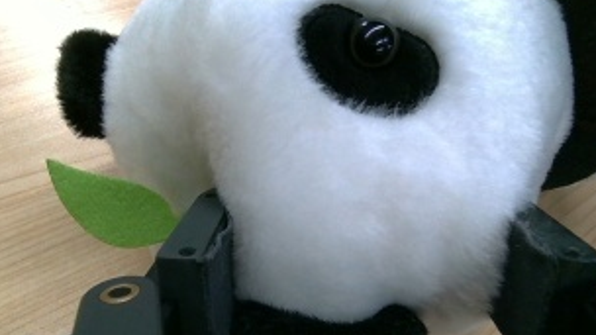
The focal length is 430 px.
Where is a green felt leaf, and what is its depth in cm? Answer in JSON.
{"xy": [108, 204], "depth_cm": 13.9}
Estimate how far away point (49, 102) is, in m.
0.18
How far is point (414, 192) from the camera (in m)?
0.09
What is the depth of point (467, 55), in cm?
9.0
